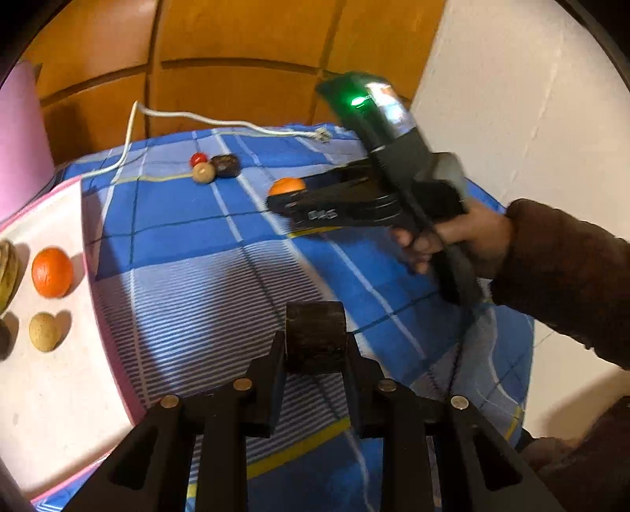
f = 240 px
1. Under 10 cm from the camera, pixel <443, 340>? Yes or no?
No.
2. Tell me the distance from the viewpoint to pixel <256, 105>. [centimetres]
It's roughly 43.3 cm from the lens.
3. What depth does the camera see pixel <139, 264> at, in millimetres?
It's roughly 153 mm from the lens.
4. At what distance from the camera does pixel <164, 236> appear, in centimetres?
18.1 cm.
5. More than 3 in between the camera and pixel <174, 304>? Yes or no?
Yes.
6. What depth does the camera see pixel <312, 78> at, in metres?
About 0.439 m from the camera.
